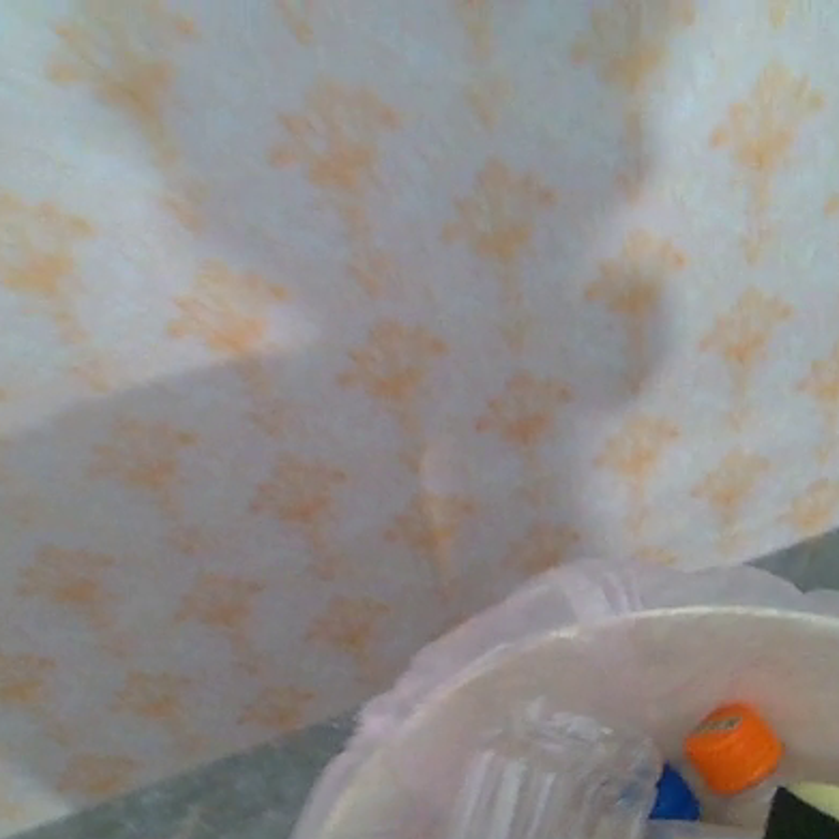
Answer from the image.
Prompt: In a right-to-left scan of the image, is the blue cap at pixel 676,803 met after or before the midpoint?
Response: before

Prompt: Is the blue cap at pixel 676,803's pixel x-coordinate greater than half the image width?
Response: yes

